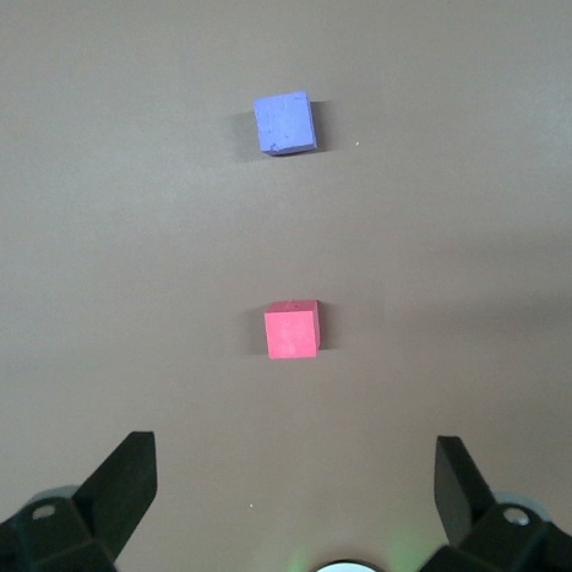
How far does the pinkish-red cube located at (290, 320) lie from the point of view of this shot? [millimetres] Answer in a sentence. It's roughly 572 mm from the lens.
I need the width of the purple-blue cube located at (286, 124). [millimetres] Tell me briefly. Somewhere near 62 mm.
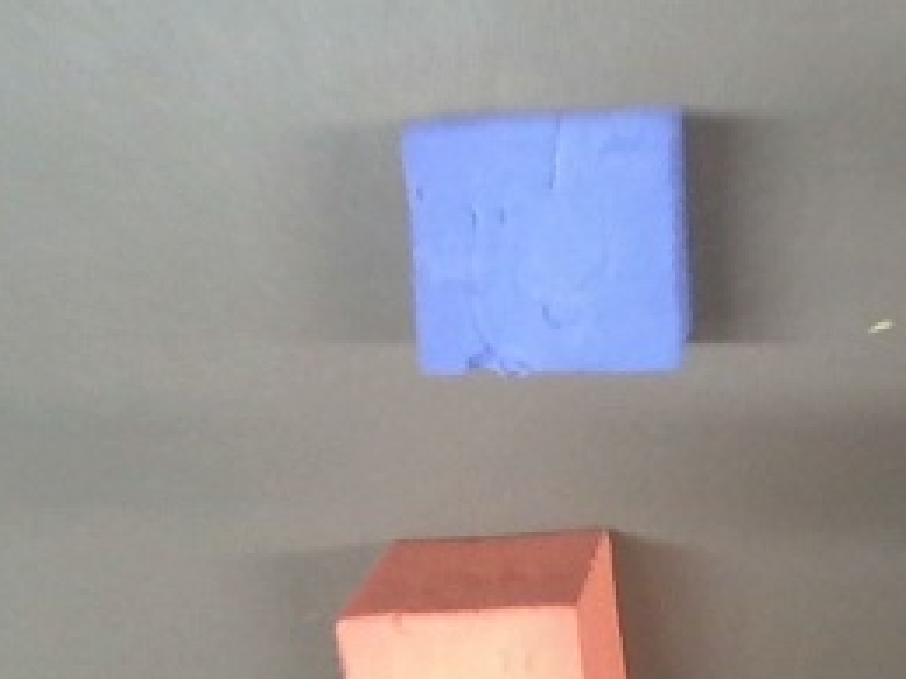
How far does the orange block located at (480, 645) lie from the point of view of this shot? [millimetres] Answer in a sentence. It's roughly 337 mm from the lens.
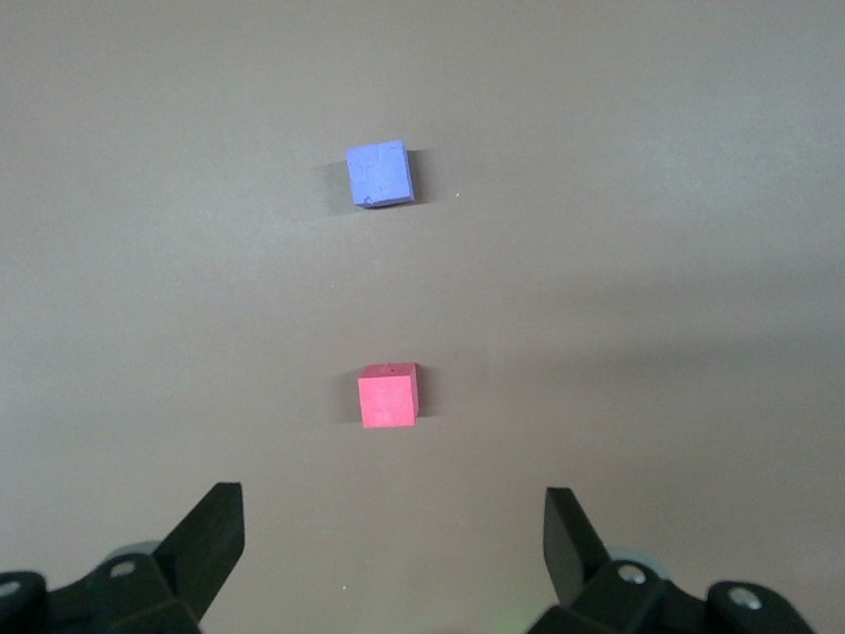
How far does the purple-blue cube located at (379, 171) lie from the point of view of this shot? [millimetres] Answer in a sentence. It's roughly 536 mm from the lens.
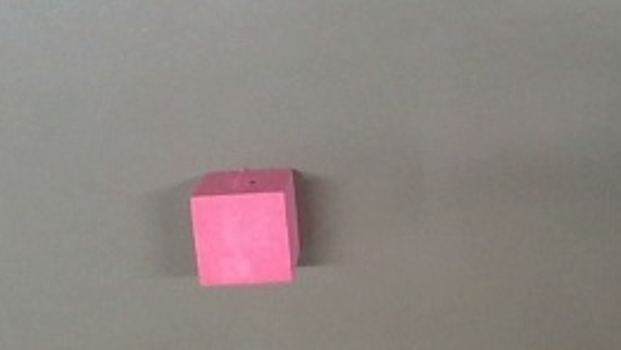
How far does the pinkish-red cube located at (246, 205) lie from the point of view of this shot? [millimetres] Answer in a sentence. It's roughly 568 mm from the lens.
